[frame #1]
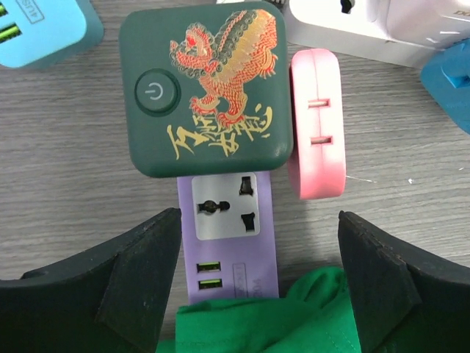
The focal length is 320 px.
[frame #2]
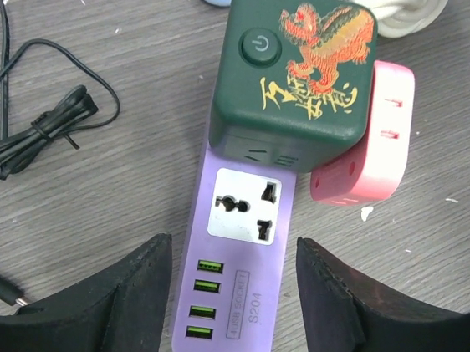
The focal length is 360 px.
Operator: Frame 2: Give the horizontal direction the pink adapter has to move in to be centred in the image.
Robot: left
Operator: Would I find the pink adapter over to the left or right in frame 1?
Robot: right
